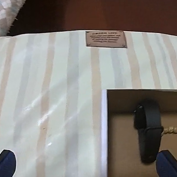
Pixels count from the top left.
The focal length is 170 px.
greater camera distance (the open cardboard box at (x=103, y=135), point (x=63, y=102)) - point (x=63, y=102)
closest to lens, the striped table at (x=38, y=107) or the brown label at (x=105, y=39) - the striped table
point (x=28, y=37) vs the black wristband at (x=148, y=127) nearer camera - the black wristband at (x=148, y=127)
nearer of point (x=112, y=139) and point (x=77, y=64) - point (x=112, y=139)
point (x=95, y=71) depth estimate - 27.6 cm
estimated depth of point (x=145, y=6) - 105.8 cm
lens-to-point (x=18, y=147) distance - 22.1 cm
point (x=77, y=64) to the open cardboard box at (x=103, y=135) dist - 15.2 cm
